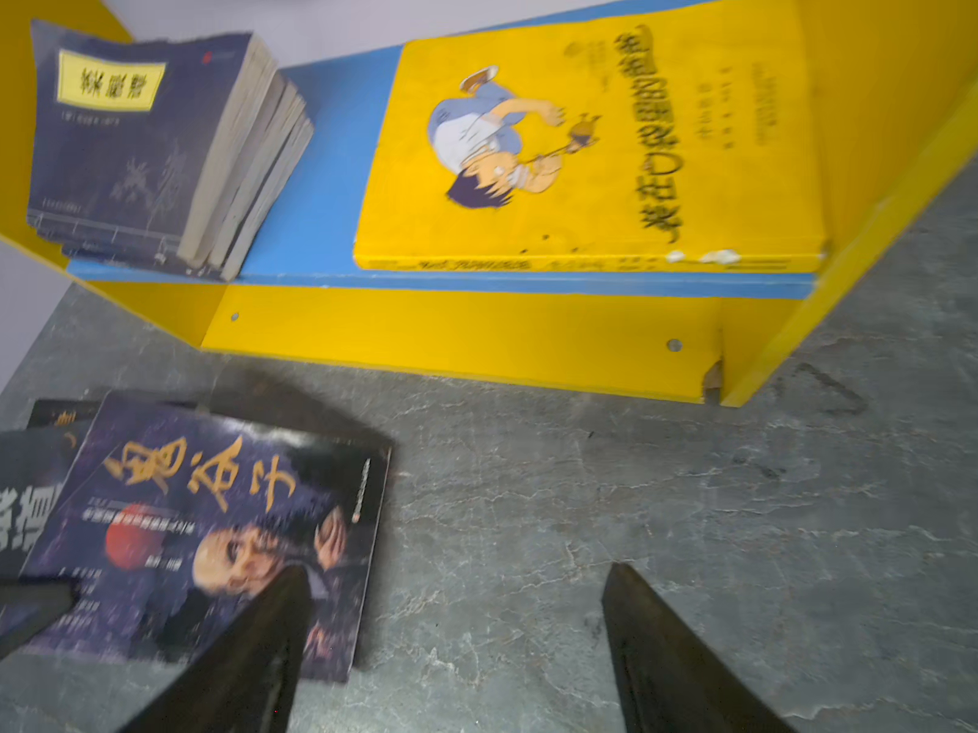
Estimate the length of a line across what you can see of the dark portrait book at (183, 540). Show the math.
Actual size ≈ 21.4 cm
Opposite edges: (51, 517), (367, 574)
Size in the image = √((367 - 51)² + (574 - 517)²) = 321 px
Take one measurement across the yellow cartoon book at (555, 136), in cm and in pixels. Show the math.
Actual size ≈ 20.9 cm
Opposite edges: (381, 136), (812, 136)
Size in the image = 812 - 381 = 431 px
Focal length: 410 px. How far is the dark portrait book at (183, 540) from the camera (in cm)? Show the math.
Distance = focal length × actual size / size in the image = 410 × 21.4 / 321 = 27.3 cm
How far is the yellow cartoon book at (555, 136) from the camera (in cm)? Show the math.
Distance = focal length × actual size / size in the image = 410 × 20.9 / 431 = 19.9 cm
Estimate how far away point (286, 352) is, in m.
0.403
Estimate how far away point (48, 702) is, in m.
0.342
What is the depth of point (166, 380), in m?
0.453
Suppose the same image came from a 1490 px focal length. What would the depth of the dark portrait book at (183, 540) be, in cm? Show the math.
Distance = focal length × actual size / size in the image = 1490 × 21.4 / 321 = 99.3 cm
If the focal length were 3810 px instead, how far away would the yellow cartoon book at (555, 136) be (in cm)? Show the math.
Distance = focal length × actual size / size in the image = 3810 × 20.9 / 431 = 184.8 cm
